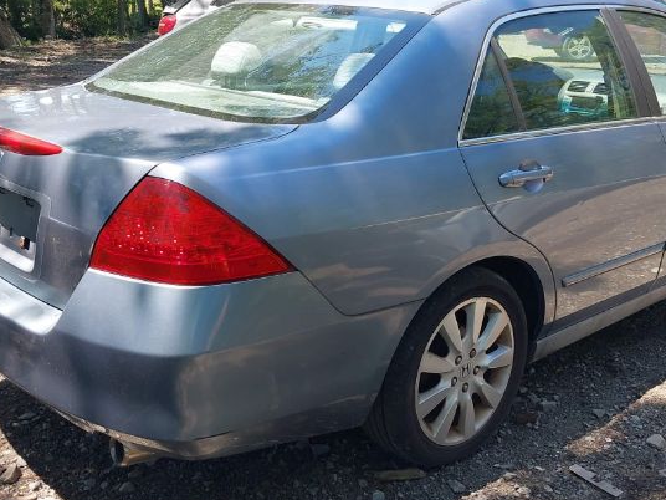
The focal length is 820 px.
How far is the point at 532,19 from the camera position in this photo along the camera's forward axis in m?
3.26

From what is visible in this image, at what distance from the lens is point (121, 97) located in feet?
10.1

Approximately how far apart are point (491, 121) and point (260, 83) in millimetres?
845

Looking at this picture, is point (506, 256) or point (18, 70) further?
point (18, 70)

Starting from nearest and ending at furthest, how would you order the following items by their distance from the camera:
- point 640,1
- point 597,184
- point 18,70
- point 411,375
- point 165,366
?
point 165,366 < point 411,375 < point 597,184 < point 640,1 < point 18,70

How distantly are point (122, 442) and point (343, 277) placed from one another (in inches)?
31.2

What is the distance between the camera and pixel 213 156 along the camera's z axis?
7.62 ft

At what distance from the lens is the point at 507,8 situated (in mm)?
3190

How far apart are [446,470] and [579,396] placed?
91 cm

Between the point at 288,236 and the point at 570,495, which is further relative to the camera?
the point at 570,495

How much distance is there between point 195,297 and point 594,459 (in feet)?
5.81

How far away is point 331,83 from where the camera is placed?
2.79m

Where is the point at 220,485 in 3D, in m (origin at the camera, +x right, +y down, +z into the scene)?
(-0.39, 0.82, 2.89)

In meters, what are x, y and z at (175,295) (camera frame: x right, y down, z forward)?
(-0.42, 0.12, 2.21)

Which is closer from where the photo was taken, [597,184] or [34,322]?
[34,322]

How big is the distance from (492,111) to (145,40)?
68.7 feet

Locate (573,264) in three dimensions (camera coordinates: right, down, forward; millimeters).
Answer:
(953, 57, 3244)

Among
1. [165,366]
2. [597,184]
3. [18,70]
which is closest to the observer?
[165,366]

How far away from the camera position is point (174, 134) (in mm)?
2532

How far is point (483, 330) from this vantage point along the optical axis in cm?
299

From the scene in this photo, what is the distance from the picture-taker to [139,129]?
8.54 ft

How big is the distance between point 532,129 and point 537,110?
0.10 m

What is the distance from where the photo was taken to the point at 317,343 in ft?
7.90
